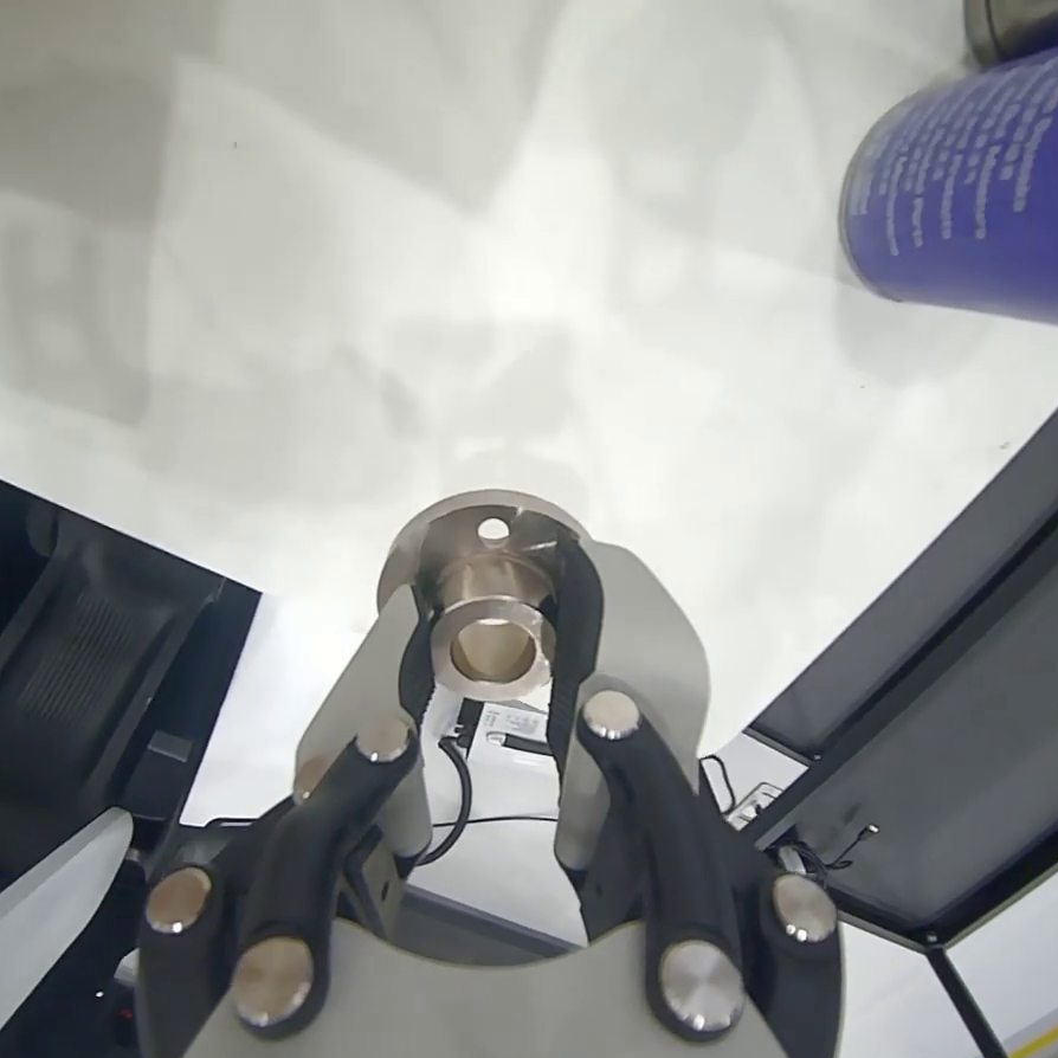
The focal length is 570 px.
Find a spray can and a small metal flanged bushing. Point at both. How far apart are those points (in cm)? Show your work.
Spray can: pixel (985, 192), depth ≈ 12.1 cm
Small metal flanged bushing: pixel (479, 556), depth ≈ 12.1 cm
Difference in the image plane ≈ 14.9 cm
Depth difference = 12.1 − 12.1 = 0.0 cm
Total distance = √(difference in the image plane² + depth difference²) = √(14.9² + 0.0²) = 14.9 cm
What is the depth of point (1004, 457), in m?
0.219
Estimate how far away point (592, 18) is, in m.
0.156
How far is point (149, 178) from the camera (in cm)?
17.7
